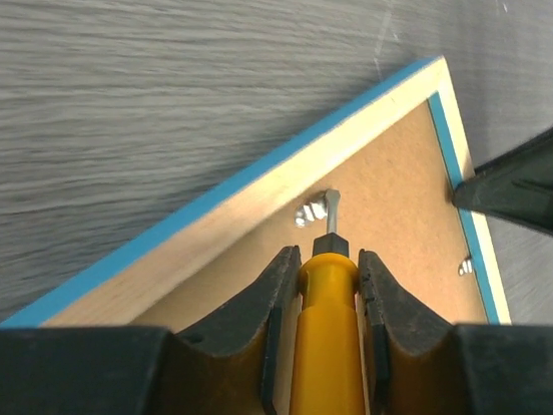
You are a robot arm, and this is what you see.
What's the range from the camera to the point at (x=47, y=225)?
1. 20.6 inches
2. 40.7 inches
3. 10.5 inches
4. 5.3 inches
4
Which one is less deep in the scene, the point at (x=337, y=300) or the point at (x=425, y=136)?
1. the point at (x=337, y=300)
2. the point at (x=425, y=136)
1
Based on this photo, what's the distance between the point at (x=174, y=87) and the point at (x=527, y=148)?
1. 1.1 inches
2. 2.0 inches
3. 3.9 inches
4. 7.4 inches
4
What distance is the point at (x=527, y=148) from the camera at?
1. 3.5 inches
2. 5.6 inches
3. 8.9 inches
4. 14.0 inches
3
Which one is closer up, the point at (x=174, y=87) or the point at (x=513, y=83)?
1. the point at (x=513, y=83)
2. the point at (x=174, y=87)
2
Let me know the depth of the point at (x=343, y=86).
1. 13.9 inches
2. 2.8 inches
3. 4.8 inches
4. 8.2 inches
4
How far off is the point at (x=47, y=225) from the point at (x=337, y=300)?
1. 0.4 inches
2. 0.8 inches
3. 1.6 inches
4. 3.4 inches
4
